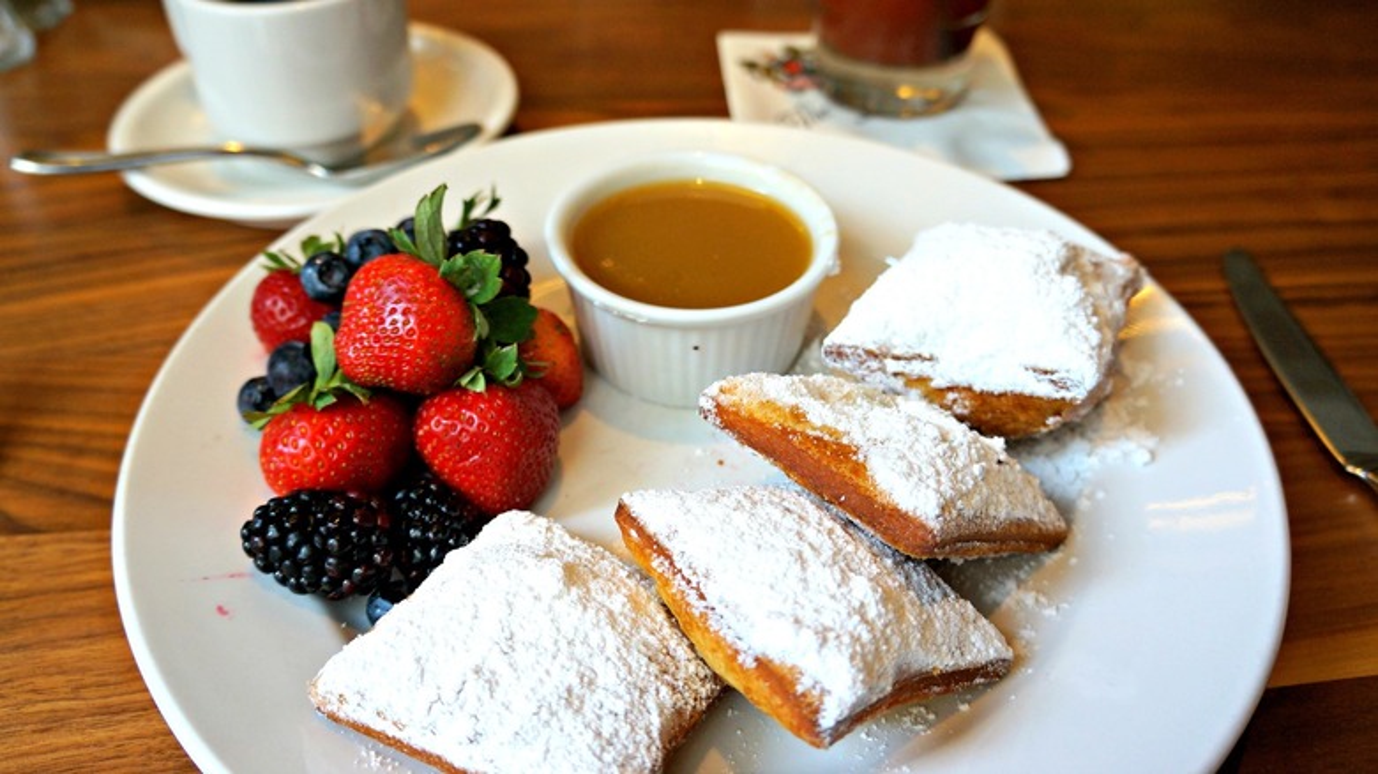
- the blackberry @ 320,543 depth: 0.34 meters
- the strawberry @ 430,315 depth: 0.35 meters
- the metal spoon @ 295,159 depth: 0.46 meters
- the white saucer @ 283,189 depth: 0.47 meters
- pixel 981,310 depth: 0.36 meters
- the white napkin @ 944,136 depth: 0.50 meters
